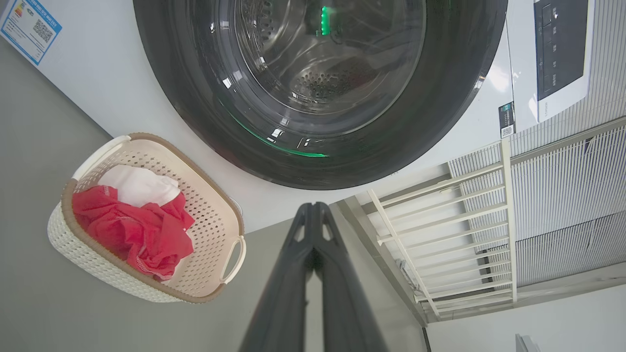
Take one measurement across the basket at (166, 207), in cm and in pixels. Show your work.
Actual size ≈ 24.0 cm
Edge pixels: (110, 284), (197, 166)
Size in pixels = √((197 - 110)² + (284 - 166)²) = 147 px
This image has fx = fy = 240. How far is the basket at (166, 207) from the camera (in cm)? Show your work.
Distance from the camera = focal length · actual size / size in pixels = 240 · 24.0 / 147 = 39.2 cm
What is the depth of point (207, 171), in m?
0.508
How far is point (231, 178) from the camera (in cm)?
51.6
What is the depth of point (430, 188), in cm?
156.5
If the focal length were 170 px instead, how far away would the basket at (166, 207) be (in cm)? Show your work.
Distance from the camera = focal length · actual size / size in pixels = 170 · 24.0 / 147 = 27.8 cm
